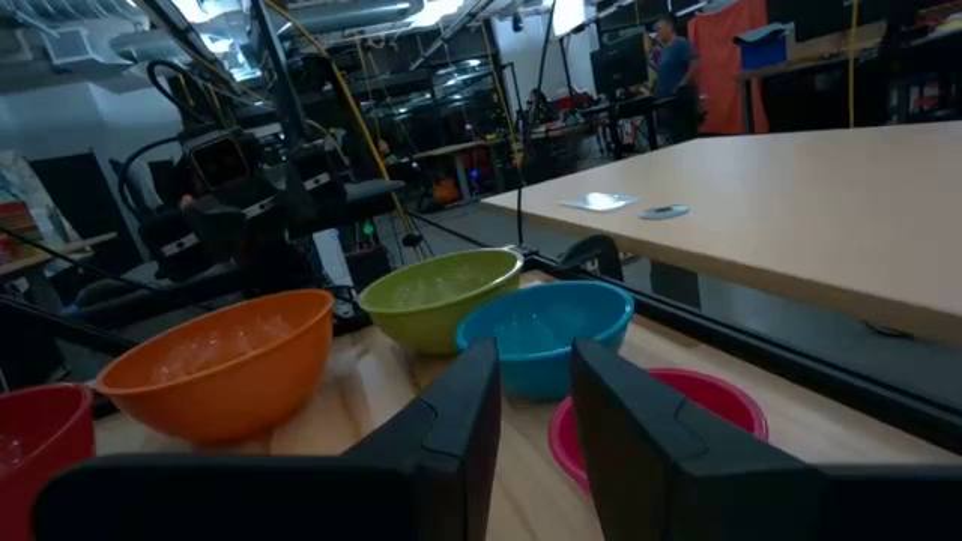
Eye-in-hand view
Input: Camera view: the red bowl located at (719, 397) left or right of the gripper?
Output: Easy: right.
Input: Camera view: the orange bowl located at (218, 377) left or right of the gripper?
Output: Easy: left.
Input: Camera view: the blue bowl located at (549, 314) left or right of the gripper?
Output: Easy: right.
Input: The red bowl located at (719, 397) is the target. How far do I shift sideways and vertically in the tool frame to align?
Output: In the gripper frame, pointing the fingers straight at the red bowl located at (719, 397) calls for a shift of 0.131 m right and 0.120 m down.
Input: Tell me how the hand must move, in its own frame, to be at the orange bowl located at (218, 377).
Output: It's 0.226 m left, 0.162 m down and 0.242 m forward.
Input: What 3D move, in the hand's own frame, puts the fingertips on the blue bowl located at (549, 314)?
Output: The fingertips will meet the blue bowl located at (549, 314) after a gripper-frame move of 0.051 m right, 0.152 m down and 0.341 m forward.
